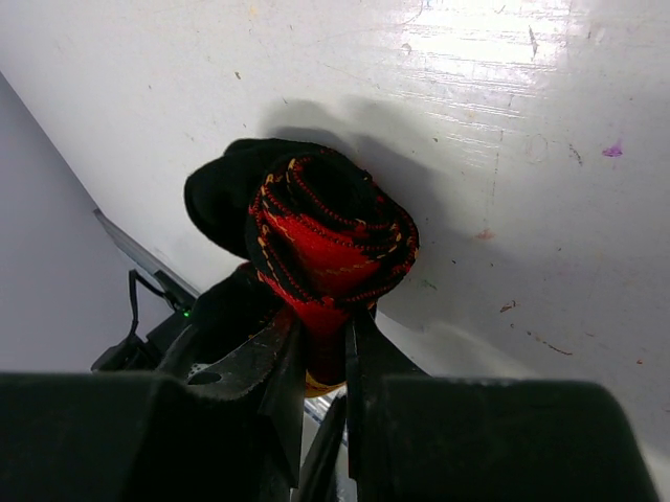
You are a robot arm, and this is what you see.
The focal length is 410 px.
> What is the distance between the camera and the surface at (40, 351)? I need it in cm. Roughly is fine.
68
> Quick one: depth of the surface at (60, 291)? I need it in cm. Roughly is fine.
66
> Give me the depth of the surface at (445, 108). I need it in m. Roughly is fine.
0.10
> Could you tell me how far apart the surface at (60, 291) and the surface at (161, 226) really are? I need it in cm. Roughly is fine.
40
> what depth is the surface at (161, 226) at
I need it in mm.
391
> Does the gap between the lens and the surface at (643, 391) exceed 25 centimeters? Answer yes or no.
no
